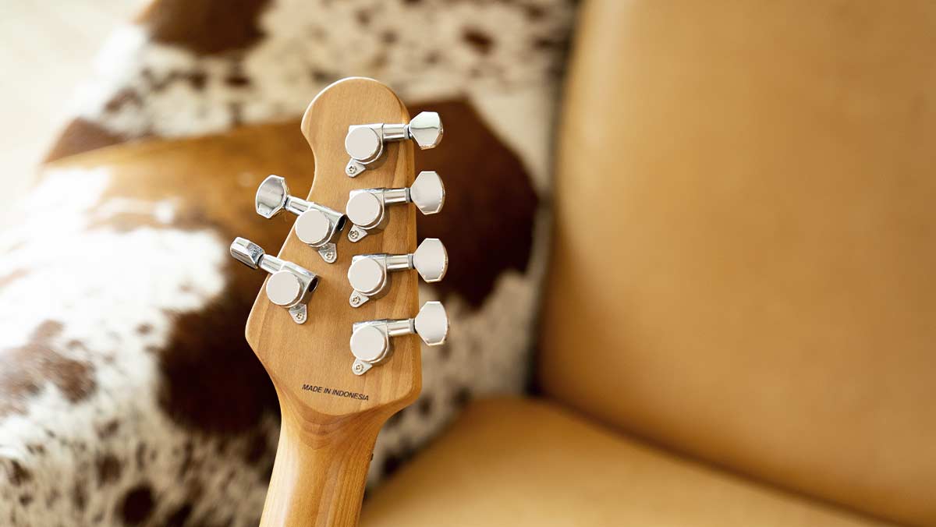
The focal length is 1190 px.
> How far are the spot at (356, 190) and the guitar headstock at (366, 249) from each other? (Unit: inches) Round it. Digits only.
1
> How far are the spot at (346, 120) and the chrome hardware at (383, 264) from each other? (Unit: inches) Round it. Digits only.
3
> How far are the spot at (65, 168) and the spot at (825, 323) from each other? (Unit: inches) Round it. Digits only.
19
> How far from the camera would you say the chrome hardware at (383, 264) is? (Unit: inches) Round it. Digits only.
21
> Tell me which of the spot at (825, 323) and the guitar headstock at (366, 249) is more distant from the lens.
spot at (825, 323)
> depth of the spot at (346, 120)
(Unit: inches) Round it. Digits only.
22
